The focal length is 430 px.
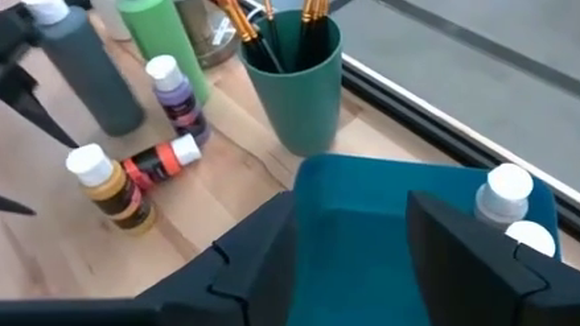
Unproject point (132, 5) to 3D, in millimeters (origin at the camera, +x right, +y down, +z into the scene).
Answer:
(-140, -141, 386)

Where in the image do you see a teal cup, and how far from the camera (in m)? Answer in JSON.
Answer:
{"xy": [303, 78], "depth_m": 0.324}

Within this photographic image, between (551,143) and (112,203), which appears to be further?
(551,143)

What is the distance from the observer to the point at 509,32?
1.680 metres

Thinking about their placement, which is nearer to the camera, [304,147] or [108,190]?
[108,190]

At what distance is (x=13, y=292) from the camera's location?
391 mm

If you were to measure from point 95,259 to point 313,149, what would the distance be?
21.9 centimetres

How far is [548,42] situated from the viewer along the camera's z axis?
161.1cm

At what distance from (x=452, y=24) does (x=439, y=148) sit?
1.570 meters

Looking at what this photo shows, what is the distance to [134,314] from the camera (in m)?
0.036

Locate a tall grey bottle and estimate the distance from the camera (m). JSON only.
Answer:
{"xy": [86, 52], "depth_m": 0.402}

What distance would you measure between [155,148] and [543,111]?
1.436 meters

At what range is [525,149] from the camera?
4.404ft

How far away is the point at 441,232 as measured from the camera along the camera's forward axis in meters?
0.084

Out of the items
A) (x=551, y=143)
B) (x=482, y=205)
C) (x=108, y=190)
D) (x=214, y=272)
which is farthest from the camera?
(x=551, y=143)

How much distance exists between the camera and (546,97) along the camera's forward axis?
4.775 ft

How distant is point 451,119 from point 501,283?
367mm

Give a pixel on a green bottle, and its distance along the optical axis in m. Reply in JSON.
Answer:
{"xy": [157, 16], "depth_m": 0.395}

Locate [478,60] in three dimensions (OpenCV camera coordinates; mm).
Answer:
(738, -402, 1608)

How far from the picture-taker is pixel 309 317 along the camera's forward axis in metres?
0.337
